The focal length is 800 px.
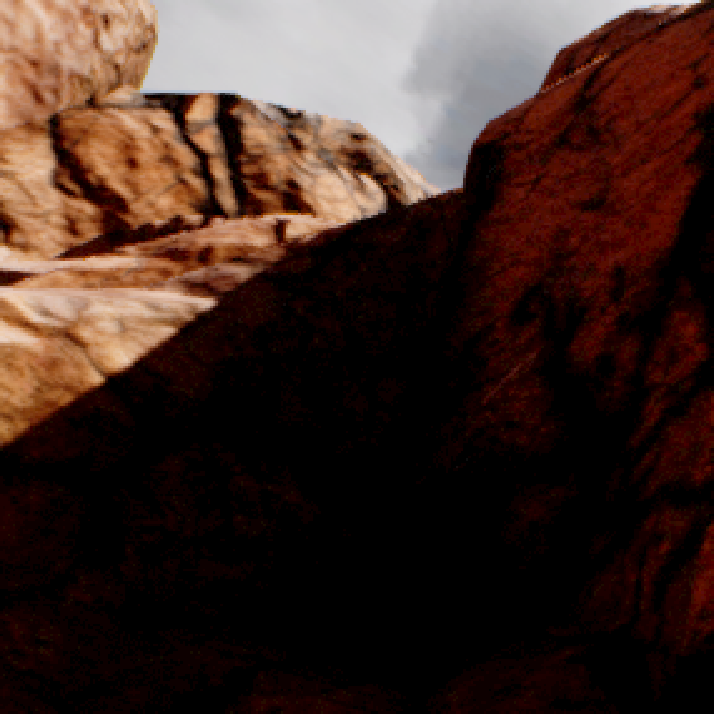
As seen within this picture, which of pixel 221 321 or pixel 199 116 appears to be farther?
pixel 199 116

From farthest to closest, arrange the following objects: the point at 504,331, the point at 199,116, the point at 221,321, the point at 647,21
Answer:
the point at 199,116
the point at 647,21
the point at 504,331
the point at 221,321

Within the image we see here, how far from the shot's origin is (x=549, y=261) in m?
11.2

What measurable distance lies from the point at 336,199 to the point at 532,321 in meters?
28.3

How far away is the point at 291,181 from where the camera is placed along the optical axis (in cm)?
3762

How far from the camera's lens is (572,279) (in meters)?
10.7

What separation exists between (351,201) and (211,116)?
7464 millimetres

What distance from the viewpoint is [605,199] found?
1114 centimetres

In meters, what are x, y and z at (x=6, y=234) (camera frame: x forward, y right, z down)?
(32.18, -13.04, -4.33)

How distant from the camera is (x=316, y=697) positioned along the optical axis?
6768 millimetres

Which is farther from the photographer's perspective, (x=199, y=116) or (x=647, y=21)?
(x=199, y=116)

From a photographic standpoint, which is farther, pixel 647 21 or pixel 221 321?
pixel 647 21

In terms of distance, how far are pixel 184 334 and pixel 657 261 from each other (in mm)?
5731

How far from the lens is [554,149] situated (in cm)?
1268

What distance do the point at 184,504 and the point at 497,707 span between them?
446 centimetres

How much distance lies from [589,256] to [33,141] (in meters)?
30.4

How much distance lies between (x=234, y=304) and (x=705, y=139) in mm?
6400

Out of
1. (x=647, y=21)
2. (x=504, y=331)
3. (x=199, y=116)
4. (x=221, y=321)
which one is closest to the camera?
(x=221, y=321)

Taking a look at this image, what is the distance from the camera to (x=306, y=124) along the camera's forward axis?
4652 cm

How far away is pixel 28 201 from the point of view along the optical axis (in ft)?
110

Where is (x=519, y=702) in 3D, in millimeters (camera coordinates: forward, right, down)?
(5994, 1303, 2763)

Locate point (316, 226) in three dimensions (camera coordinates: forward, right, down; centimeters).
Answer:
(1665, -73, -249)

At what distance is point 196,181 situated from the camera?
3622cm
